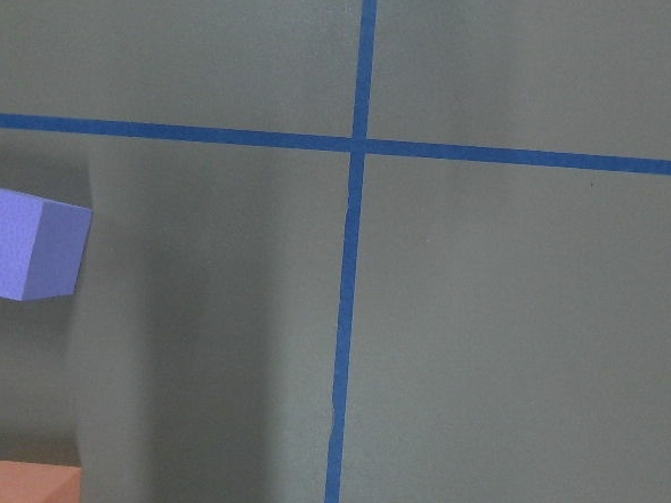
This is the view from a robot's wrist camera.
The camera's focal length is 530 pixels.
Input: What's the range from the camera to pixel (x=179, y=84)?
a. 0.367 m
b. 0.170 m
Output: a. 0.367 m
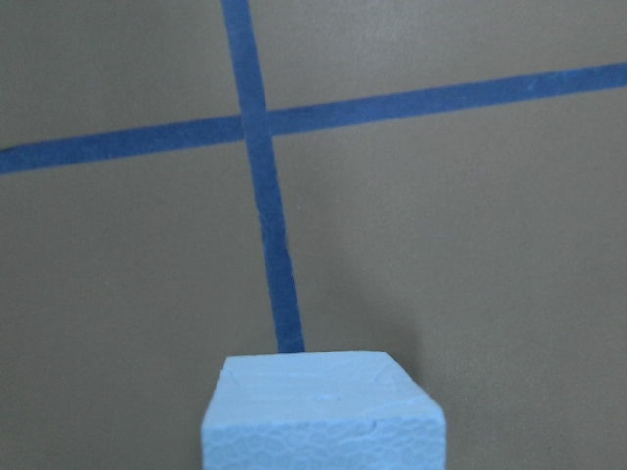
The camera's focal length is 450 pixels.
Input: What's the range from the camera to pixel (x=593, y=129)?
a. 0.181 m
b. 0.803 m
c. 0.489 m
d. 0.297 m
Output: a. 0.181 m
